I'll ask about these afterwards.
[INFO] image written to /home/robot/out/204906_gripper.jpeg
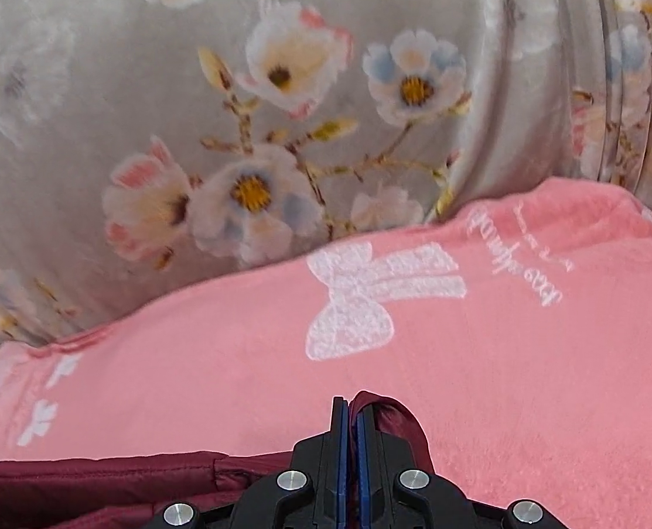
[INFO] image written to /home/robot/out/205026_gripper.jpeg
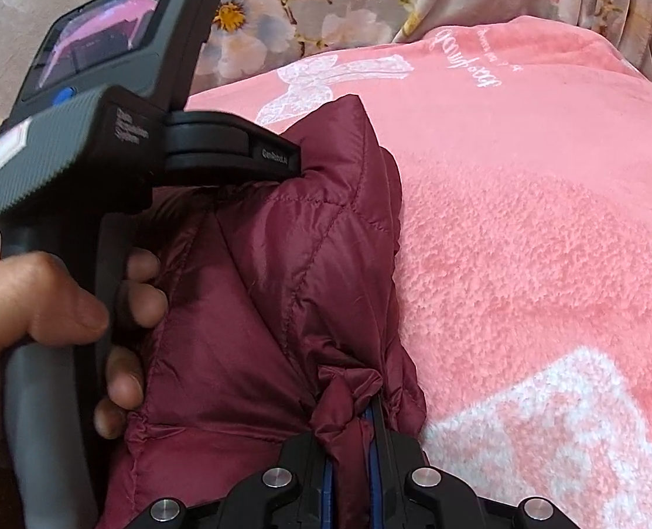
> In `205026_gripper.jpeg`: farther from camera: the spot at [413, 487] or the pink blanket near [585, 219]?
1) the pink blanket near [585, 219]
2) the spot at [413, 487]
1
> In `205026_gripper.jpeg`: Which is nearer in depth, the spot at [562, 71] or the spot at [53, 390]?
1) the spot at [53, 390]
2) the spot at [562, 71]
1
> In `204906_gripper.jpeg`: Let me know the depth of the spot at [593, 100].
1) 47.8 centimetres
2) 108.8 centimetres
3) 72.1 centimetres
1
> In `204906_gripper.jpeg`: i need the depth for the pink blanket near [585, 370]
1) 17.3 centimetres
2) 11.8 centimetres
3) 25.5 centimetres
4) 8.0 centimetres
3
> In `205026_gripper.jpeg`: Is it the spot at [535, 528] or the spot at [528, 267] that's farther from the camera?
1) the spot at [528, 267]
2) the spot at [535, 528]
1
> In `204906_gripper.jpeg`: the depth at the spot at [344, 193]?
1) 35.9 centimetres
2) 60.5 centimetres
2
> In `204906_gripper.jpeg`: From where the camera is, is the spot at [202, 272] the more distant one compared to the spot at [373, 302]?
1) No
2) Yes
2
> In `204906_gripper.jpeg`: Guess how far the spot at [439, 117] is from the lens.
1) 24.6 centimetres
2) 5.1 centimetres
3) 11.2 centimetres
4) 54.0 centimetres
4
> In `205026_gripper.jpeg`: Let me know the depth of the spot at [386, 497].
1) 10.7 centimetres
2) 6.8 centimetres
2
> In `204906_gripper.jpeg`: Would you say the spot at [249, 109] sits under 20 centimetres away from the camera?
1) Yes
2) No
2
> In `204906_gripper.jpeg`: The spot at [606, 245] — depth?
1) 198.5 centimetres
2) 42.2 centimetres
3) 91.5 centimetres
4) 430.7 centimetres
2
